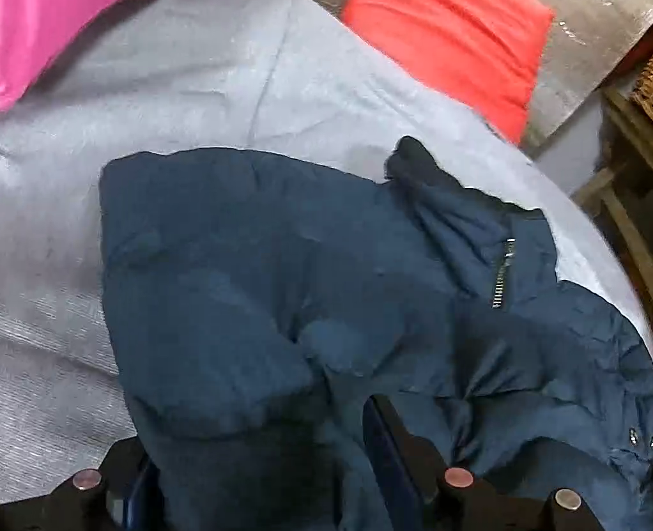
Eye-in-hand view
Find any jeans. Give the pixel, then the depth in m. Not visible
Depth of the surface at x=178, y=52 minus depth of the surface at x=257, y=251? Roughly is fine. Around 0.11 m
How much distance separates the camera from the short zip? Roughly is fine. Around 0.24 m
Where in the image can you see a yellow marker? Not visible
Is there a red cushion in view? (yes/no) Yes
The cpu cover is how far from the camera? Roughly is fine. Not in this picture
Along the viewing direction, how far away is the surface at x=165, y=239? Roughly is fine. Around 0.15 m
